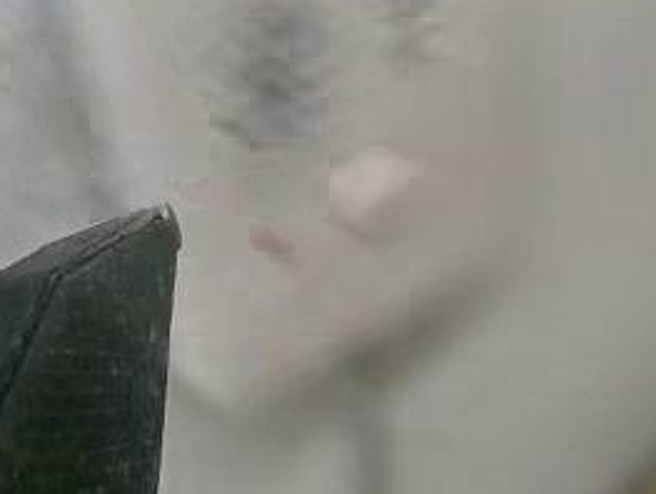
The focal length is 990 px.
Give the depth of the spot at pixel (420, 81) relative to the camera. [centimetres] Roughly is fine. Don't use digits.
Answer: Twenty-four centimetres
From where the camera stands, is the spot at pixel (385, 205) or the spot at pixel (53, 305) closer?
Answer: The spot at pixel (53, 305)
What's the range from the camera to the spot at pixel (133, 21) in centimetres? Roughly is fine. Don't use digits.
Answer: Seventeen centimetres
